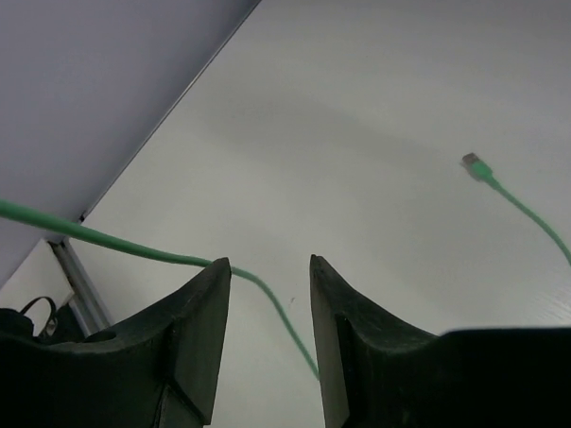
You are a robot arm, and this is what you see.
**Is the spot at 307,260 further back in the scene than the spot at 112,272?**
No.

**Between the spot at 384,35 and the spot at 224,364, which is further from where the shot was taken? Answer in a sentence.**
Of the spot at 224,364 and the spot at 384,35, the one farther from the camera is the spot at 384,35.

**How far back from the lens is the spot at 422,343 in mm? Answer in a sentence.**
From the look of it, the spot at 422,343 is 63mm from the camera.

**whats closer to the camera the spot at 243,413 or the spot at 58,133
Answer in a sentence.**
Comparing the spot at 243,413 and the spot at 58,133, the smaller distance from the camera belongs to the spot at 243,413.

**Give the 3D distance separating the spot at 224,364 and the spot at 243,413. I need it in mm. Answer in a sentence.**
The distance separating the spot at 224,364 and the spot at 243,413 is roughly 55mm.

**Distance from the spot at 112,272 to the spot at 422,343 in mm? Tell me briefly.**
Straight-line distance, the spot at 422,343 to the spot at 112,272: 568mm.

